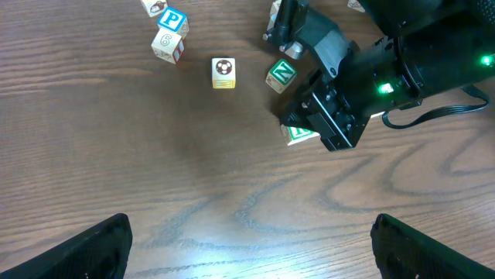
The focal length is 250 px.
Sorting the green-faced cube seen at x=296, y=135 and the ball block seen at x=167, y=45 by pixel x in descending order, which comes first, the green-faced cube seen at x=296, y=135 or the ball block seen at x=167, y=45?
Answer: the green-faced cube
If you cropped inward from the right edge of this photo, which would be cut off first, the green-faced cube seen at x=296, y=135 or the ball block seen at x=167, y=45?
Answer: the green-faced cube
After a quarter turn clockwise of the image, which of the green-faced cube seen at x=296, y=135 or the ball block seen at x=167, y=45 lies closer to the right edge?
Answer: the ball block
